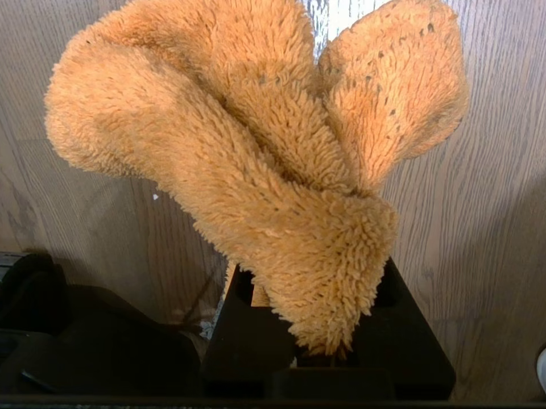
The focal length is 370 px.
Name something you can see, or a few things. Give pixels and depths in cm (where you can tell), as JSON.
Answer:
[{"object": "orange cloth", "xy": [253, 142]}, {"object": "floor", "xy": [509, 113], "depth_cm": 40.9}]

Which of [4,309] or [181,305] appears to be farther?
[181,305]

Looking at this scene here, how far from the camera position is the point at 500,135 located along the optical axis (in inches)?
16.53

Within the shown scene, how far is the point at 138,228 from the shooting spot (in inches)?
19.24

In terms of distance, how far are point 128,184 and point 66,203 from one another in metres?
0.091

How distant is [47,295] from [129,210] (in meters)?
0.157

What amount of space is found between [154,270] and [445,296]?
41.7 cm

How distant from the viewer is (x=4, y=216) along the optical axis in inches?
19.26

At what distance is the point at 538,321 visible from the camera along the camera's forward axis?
0.541m

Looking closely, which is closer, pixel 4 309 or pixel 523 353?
pixel 4 309

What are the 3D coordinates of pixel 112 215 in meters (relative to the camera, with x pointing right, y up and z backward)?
(-0.210, -0.015, -0.482)

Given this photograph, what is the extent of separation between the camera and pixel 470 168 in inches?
17.25

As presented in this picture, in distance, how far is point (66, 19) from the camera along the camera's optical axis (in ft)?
1.253

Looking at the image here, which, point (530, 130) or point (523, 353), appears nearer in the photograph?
point (530, 130)

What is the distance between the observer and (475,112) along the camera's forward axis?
16.09 inches

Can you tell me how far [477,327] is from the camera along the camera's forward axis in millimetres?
547

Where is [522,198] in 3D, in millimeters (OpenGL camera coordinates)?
(314, 7, -454)

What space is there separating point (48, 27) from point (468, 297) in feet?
2.052
